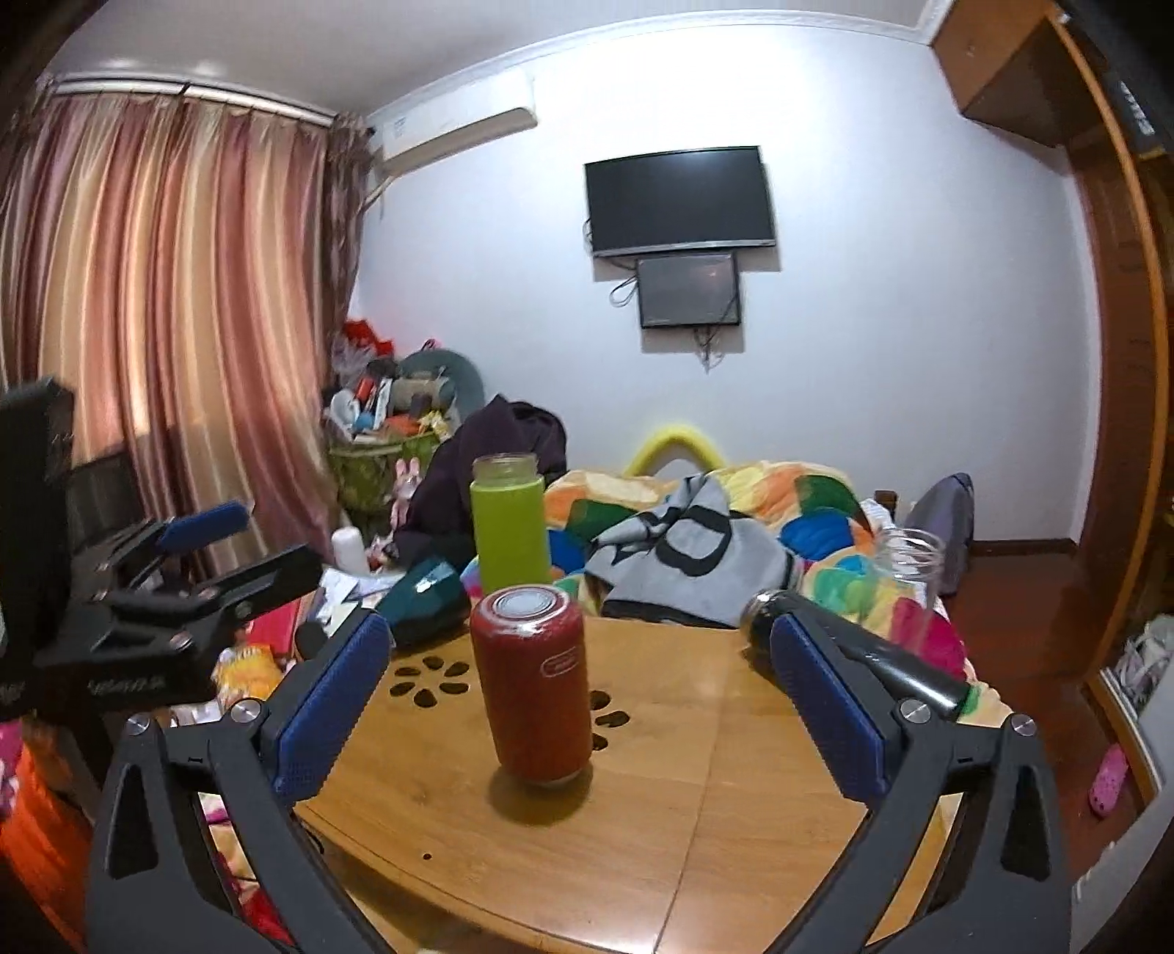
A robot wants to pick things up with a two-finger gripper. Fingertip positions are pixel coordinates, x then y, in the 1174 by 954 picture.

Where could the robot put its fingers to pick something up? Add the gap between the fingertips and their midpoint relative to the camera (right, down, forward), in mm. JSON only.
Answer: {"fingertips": [[464, 657], [596, 648]], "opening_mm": 71, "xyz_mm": [-25, 89, 230]}

